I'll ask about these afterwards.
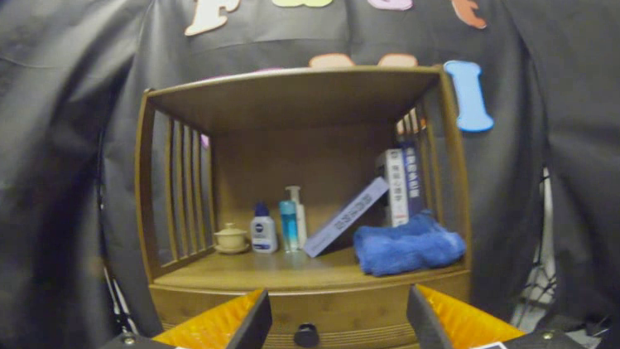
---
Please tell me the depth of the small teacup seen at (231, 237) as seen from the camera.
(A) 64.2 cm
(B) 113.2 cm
A
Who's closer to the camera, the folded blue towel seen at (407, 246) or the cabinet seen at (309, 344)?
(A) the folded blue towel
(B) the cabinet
B
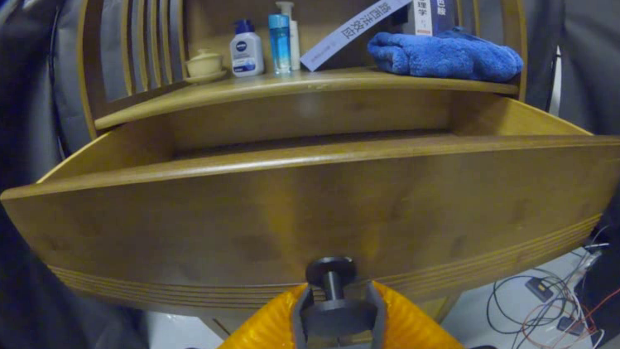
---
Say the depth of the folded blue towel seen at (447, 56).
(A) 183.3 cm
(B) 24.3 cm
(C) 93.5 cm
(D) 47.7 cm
B
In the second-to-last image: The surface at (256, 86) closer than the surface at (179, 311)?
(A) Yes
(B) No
B
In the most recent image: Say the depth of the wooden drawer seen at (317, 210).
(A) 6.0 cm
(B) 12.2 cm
B
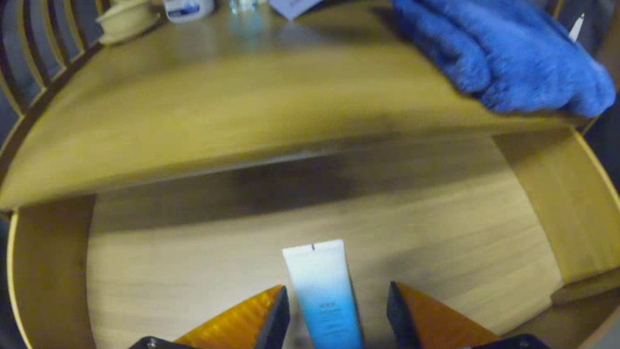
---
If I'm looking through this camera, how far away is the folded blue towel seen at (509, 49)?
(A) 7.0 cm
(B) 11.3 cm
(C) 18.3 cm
B
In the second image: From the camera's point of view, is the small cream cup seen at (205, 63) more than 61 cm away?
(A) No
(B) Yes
A
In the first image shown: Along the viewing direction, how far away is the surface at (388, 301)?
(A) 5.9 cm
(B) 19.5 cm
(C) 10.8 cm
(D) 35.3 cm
D
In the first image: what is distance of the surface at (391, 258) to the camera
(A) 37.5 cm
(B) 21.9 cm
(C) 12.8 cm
A
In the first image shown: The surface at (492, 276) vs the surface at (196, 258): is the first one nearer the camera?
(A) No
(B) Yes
A
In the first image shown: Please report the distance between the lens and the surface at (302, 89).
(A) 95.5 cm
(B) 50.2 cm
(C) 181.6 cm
B
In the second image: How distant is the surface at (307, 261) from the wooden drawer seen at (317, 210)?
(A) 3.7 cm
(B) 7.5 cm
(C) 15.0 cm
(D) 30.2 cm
A
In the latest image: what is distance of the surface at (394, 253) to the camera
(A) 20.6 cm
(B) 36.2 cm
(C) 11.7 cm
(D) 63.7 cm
A
